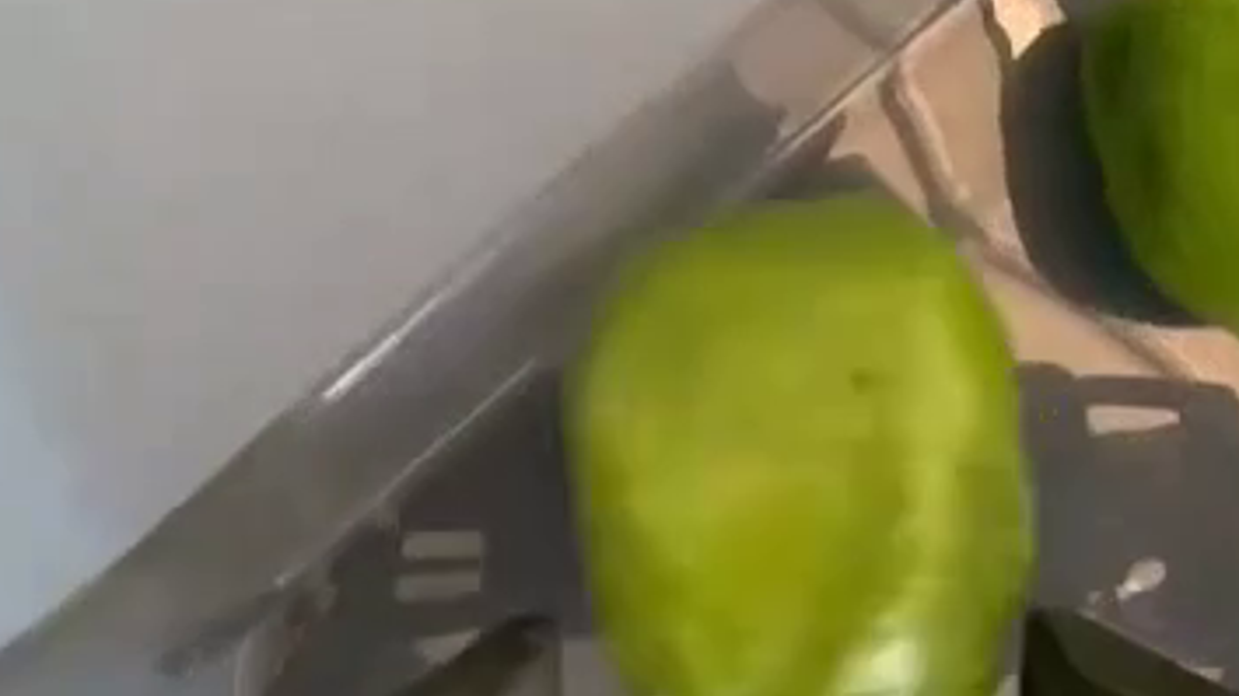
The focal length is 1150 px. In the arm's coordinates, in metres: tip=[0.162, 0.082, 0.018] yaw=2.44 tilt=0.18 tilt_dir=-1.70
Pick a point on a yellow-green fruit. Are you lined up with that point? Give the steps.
Yellow-green fruit: pixel (792, 414)
Going straight down, the gripper lands at: (813, 658)
Error right in the picture ≈ -0.002 m
Error up in the picture ≈ 0.024 m
Picture right, in the arm's axes = (cos(yaw), sin(yaw)) = (cos(2.44), sin(2.44)) = (-0.764, 0.645)
Picture up, in the arm's axes = (-sin(yaw), cos(yaw)) = (-0.645, -0.764)
Move = error right * picture right + error up * picture up = -0.002 * (-0.764, 0.645) + 0.024 * (-0.645, -0.764) = (-0.014, -0.020) m
New position = tip + move = (0.162, 0.082) + (-0.014, -0.020) = (0.148, 0.062) m
Length of the move = sqrt((-0.014)^2 + (-0.020)^2) = 0.024 m
Lined up (within 0.02 m)? 0.024 >= 0.02, so no
